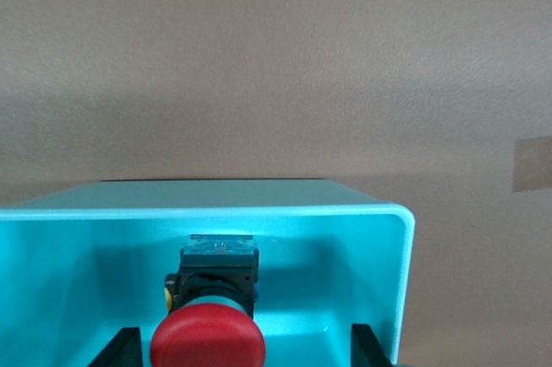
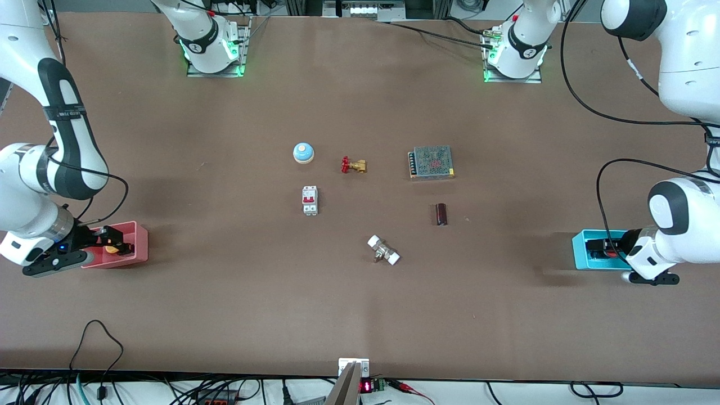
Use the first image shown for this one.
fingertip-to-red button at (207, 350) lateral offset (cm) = left by 1.0
